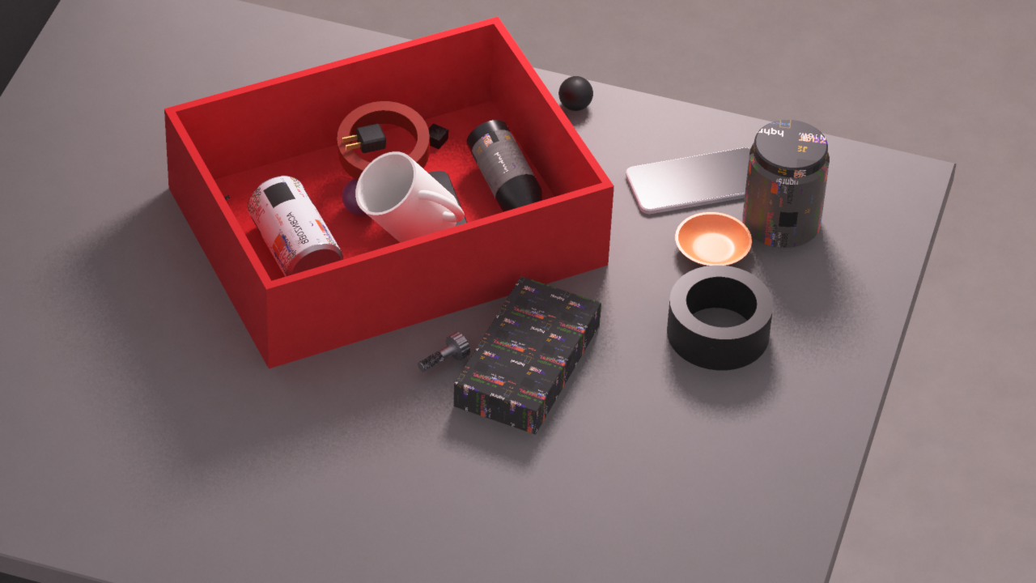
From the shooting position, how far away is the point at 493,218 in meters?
3.525

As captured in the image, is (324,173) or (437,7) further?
(437,7)

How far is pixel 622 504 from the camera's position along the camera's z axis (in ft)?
11.182

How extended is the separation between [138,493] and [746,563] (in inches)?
24.51

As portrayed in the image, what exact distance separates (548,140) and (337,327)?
34.4cm

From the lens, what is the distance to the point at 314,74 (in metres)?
3.677

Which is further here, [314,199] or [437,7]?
[437,7]

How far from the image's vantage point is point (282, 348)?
3513mm

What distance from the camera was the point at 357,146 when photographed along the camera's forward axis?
12.005ft

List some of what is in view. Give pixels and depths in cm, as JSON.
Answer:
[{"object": "plug", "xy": [367, 138], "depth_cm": 365.4}, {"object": "mug", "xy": [405, 197], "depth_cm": 355.6}]

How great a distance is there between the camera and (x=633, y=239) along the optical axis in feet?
12.078

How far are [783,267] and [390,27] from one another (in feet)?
5.959

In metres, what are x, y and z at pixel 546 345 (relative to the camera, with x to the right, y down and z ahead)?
(0.030, 0.057, 3.513)

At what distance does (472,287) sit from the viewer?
11.741ft

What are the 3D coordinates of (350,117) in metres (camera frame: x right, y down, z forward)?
(-0.185, -0.192, 3.687)

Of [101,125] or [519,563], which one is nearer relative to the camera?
[519,563]

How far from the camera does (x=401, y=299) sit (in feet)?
11.618

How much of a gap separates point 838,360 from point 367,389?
50.4 cm
